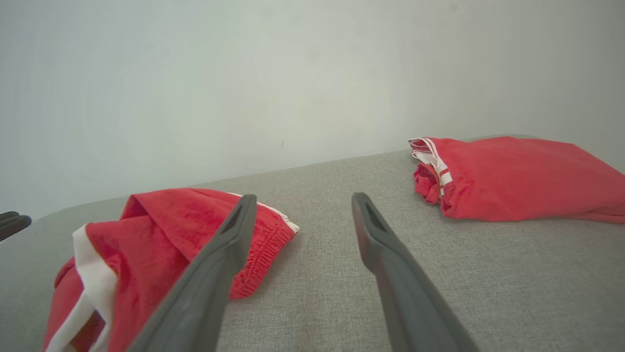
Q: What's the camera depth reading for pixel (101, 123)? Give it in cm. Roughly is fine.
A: 58 centimetres.
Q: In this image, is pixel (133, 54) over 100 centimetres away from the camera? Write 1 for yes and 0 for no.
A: 0
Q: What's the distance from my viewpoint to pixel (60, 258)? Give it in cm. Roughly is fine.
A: 31 centimetres.
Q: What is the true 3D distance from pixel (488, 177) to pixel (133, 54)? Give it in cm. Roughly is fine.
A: 69 centimetres.
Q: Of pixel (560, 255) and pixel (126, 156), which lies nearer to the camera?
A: Pixel (560, 255).
